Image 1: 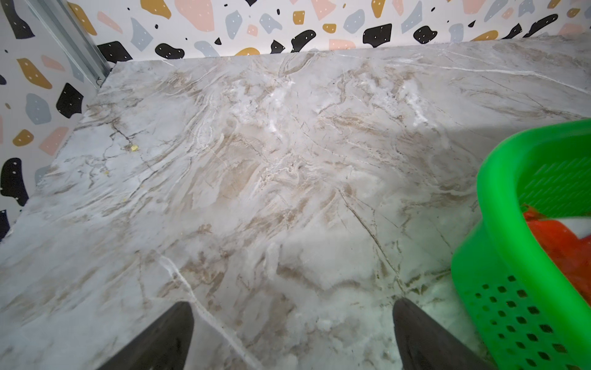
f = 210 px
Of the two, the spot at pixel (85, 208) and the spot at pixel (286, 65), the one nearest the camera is the spot at pixel (85, 208).
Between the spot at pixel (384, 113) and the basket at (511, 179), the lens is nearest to the basket at (511, 179).
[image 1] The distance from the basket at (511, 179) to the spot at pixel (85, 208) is 0.34 m.
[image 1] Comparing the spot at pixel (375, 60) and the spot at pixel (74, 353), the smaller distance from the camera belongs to the spot at pixel (74, 353).
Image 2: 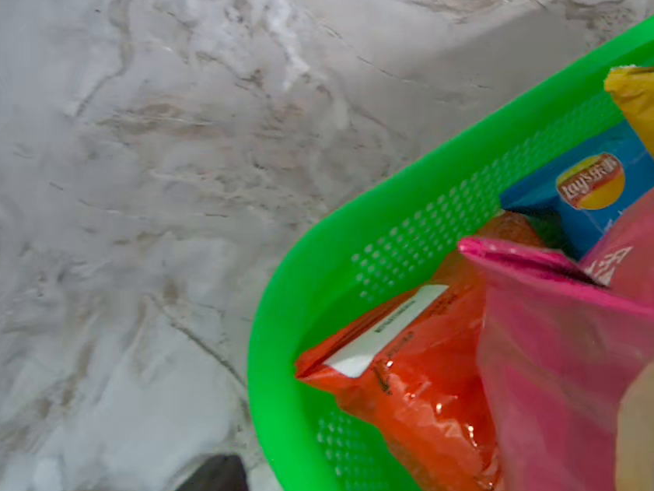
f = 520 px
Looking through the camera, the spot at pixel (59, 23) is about 0.38 m away.
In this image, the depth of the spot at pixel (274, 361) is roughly 0.23 m.
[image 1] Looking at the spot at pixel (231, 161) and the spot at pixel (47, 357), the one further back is the spot at pixel (231, 161).
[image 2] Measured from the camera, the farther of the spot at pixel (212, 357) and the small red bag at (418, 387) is the spot at pixel (212, 357).
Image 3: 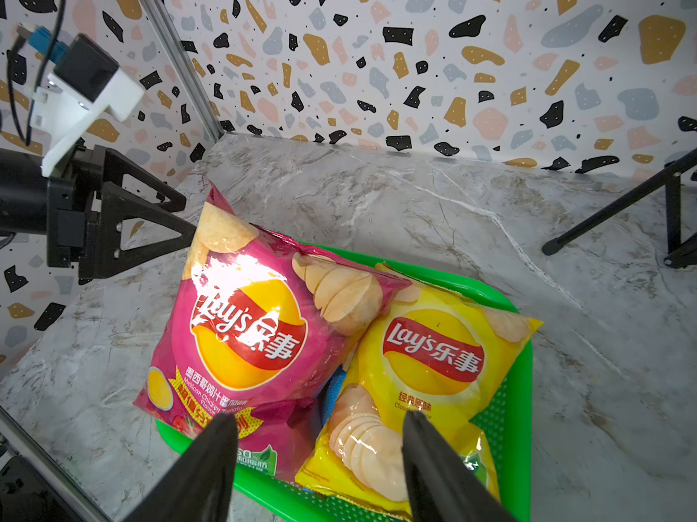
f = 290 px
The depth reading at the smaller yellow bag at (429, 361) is 0.25 m.
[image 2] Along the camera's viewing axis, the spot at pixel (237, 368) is 0.32 m out.
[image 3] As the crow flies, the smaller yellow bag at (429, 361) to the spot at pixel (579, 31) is 0.49 m.
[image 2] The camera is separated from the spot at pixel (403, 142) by 0.35 m.
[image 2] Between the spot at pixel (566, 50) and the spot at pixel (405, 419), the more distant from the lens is the spot at pixel (566, 50).
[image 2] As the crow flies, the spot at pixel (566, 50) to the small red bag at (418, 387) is 0.28 m.
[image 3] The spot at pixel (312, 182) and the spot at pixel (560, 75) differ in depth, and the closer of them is the spot at pixel (560, 75).
